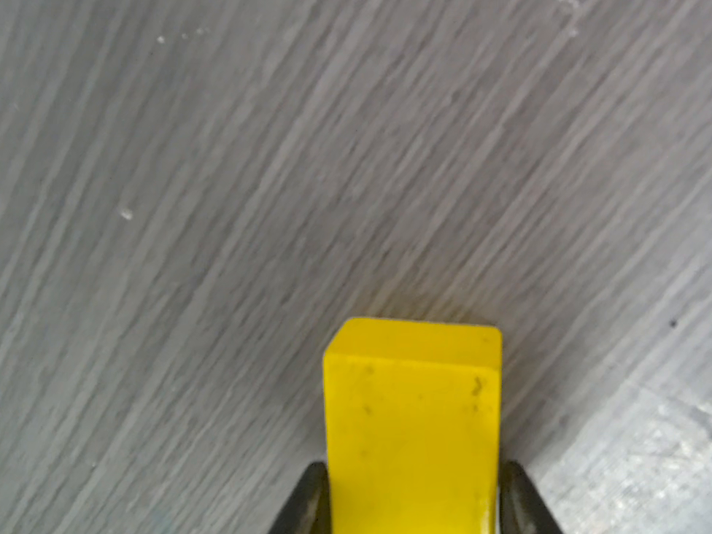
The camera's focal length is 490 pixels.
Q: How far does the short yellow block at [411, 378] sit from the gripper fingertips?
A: Approximately 0.027 metres
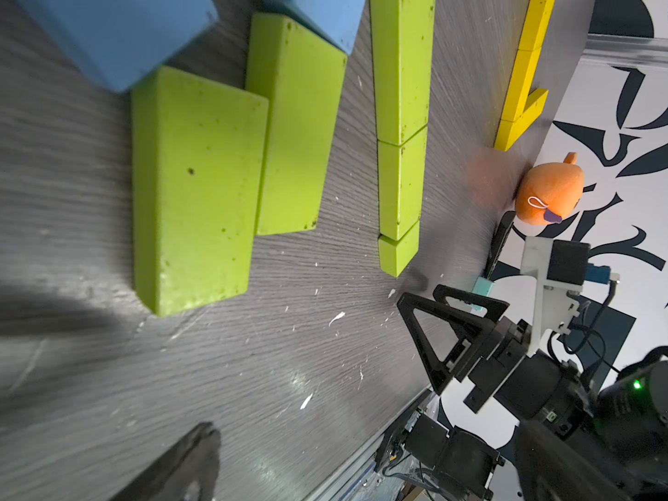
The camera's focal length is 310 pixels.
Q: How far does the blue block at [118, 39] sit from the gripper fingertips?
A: Approximately 0.109 metres
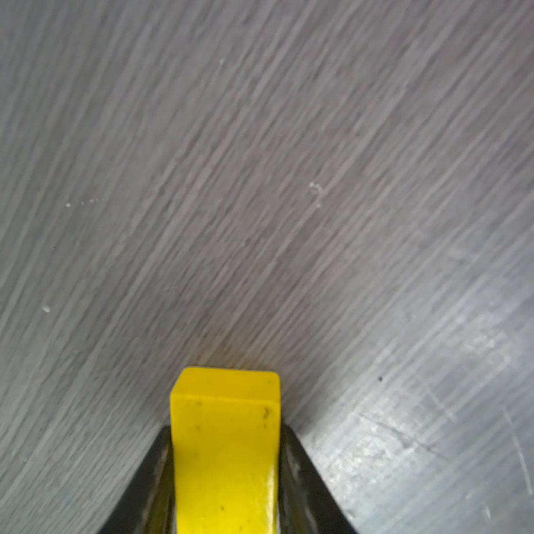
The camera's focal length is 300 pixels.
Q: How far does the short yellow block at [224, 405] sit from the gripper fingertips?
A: Approximately 0.022 metres
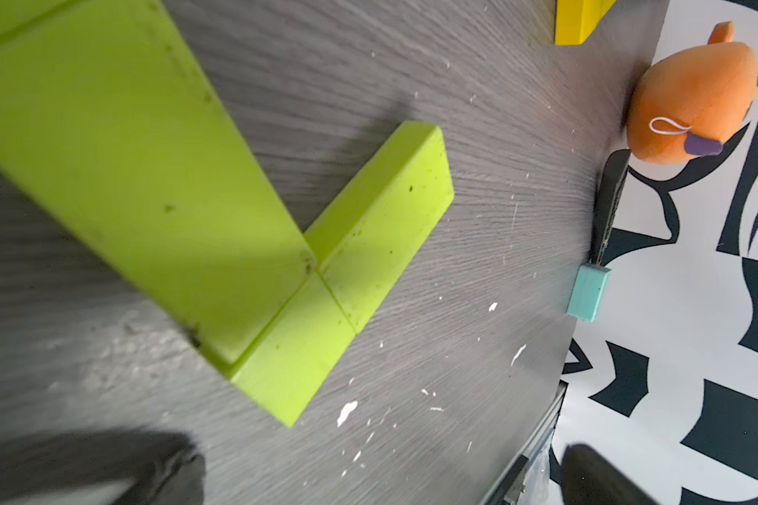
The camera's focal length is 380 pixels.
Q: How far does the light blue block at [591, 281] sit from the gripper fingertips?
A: Approximately 0.449 metres
